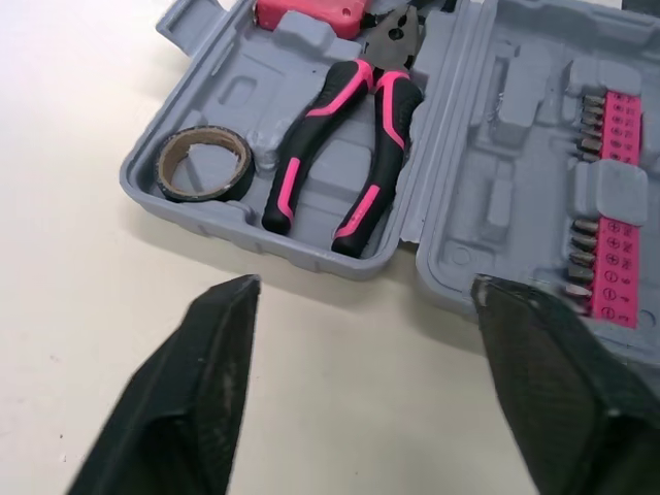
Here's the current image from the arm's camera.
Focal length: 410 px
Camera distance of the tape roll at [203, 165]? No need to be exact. 18 centimeters.
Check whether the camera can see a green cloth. No.
